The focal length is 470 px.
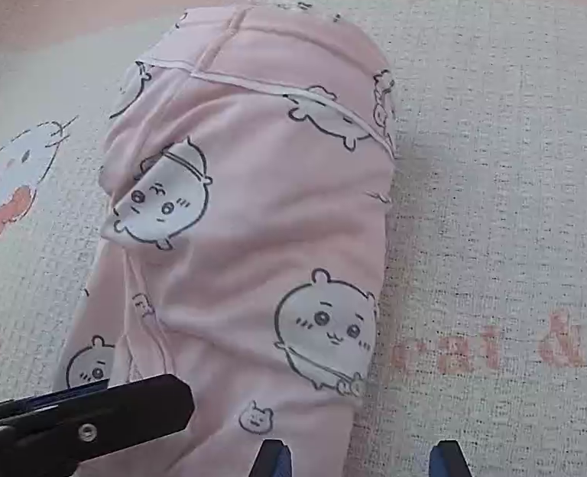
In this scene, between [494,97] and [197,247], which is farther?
[494,97]

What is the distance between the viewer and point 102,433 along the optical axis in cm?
12.9

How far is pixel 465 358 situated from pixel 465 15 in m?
0.217

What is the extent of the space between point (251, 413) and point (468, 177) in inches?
5.42

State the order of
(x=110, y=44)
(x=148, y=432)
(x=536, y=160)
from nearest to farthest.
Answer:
(x=148, y=432) < (x=536, y=160) < (x=110, y=44)

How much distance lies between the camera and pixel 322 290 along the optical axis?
161 mm

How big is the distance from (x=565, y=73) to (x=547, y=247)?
0.115 metres

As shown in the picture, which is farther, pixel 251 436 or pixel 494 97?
pixel 494 97

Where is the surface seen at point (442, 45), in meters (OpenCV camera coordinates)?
(0.081, -0.118, 0.252)

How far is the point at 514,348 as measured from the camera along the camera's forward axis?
0.159 meters

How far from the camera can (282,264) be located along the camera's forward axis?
0.531 ft

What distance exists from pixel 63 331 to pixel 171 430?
140mm

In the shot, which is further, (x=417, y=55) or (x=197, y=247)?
(x=417, y=55)

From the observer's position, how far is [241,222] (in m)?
0.158

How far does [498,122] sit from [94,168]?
25.5 centimetres

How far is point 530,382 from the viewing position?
15.1cm

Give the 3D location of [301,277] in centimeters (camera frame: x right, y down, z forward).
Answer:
(0.3, 1.3, 16.2)

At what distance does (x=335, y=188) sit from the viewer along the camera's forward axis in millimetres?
168

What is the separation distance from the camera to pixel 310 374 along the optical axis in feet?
0.504

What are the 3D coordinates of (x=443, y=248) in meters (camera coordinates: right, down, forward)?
(0.062, 0.003, 0.189)

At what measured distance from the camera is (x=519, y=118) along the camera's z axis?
0.691ft

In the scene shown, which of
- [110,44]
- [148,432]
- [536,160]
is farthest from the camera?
[110,44]

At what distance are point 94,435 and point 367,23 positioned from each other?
0.275 meters
